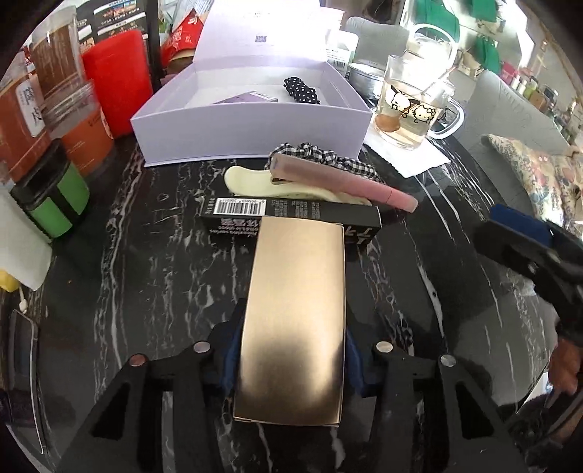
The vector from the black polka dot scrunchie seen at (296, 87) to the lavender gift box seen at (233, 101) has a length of 9.5 centimetres.
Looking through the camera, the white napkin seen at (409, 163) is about 22.1 centimetres away.
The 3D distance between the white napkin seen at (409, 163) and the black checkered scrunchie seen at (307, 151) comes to 14.9 centimetres.
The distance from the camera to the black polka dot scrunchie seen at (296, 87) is 25.8 centimetres.
